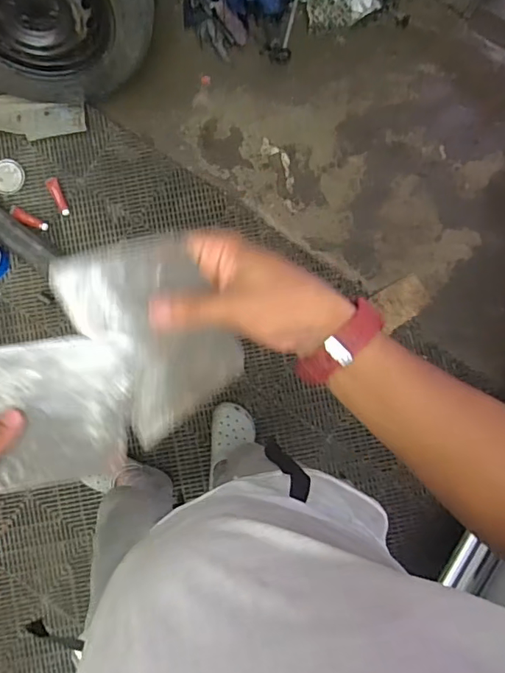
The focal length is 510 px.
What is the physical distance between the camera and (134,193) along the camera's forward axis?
147.0 centimetres

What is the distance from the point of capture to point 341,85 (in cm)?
154.6

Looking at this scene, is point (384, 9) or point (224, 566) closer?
point (224, 566)

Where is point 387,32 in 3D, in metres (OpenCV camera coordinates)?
(0.409, -0.926, 1.569)

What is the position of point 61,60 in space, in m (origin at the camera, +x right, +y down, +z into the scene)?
(-0.505, -0.730, 1.315)

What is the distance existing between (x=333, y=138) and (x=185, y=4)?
1.951ft

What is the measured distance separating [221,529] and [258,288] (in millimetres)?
198

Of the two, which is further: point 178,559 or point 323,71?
point 323,71

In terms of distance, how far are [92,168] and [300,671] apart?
145.2 centimetres

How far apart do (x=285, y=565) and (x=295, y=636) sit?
2.67 inches

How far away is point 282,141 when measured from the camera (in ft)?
5.046

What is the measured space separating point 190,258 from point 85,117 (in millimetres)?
1295

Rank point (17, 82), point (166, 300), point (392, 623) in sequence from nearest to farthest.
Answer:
point (392, 623) < point (166, 300) < point (17, 82)

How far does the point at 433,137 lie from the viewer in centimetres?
161.4

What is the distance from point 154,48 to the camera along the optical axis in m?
1.494

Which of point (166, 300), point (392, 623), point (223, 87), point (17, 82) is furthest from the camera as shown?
point (223, 87)

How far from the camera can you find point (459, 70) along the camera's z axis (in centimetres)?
160.9

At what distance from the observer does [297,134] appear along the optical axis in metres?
1.536

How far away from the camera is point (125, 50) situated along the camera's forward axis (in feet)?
4.257

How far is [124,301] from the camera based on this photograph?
14.80 inches

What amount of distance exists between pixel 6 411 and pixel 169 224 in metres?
1.167

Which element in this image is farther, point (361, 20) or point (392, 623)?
point (361, 20)

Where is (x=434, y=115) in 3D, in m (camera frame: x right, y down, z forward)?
(0.558, -0.682, 1.599)
